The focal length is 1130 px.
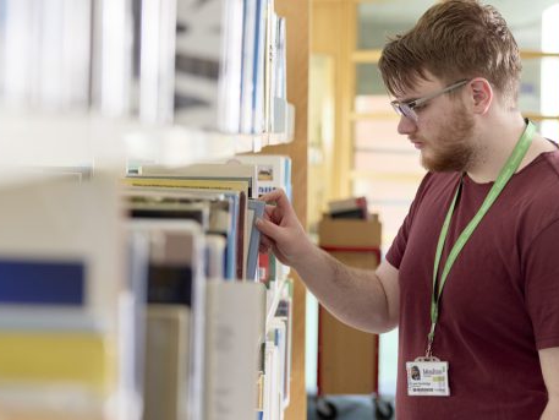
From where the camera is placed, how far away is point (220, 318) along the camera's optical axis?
1.09m

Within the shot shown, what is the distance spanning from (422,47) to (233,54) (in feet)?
2.75

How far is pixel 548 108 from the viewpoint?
981 cm

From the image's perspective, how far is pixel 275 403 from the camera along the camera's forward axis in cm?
264

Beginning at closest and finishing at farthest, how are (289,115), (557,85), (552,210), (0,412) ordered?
1. (0,412)
2. (552,210)
3. (289,115)
4. (557,85)

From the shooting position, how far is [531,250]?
2021mm

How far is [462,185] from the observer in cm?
231

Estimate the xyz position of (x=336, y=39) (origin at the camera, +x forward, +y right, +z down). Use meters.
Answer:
(10.20, 0.52, -1.54)

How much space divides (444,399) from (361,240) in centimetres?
380

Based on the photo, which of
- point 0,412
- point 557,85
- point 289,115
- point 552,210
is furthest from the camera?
point 557,85

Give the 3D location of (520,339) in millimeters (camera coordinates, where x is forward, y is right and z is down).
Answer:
(2099, 453, 244)

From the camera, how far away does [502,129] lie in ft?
7.30

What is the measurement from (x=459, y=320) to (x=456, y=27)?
571mm

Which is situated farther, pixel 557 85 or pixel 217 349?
pixel 557 85

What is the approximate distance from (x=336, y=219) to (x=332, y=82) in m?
4.28

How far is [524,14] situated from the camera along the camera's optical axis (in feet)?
32.5

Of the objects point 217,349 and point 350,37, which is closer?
point 217,349

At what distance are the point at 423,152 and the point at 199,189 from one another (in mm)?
667

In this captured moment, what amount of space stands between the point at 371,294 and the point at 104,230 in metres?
1.89

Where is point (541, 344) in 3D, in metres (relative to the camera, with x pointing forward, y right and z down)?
(1.98, 0.47, 0.24)

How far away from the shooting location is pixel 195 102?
3.70ft

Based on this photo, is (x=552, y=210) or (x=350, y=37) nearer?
(x=552, y=210)

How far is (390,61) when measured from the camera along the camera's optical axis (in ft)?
7.52
